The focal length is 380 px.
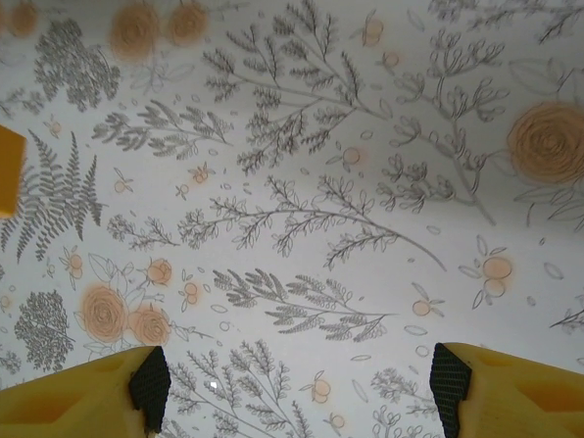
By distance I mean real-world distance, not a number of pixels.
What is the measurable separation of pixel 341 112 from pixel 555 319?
0.150 m

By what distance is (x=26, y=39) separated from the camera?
0.947 ft

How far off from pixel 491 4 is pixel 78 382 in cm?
22.7

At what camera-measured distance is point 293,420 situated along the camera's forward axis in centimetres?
22.5

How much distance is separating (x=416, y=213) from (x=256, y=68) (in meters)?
0.126

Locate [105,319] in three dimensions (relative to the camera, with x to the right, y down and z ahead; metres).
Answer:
(-0.131, 0.071, 0.269)

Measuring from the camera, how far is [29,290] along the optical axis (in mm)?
293

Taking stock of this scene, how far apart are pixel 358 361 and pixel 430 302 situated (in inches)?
2.05

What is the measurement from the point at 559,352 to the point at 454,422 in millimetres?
136

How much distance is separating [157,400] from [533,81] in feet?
0.676

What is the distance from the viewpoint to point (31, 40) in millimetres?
287

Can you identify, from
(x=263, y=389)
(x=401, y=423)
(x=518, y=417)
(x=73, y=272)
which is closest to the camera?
(x=518, y=417)

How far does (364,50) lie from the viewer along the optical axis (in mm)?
208

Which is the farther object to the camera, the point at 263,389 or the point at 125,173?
the point at 125,173

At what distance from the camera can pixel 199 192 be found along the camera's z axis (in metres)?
0.243

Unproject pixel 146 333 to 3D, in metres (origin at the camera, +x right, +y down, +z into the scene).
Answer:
(-0.098, 0.077, 0.258)

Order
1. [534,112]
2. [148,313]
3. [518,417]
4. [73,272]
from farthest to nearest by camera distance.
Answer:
[73,272] > [148,313] > [534,112] > [518,417]

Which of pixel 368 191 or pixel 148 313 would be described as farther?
pixel 148 313

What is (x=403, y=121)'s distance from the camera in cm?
20.2

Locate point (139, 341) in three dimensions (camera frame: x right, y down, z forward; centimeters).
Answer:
(-10.4, 8.3, 26.0)

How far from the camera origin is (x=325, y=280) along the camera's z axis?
217 millimetres

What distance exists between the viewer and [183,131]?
0.246m

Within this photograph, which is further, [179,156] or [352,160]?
[179,156]
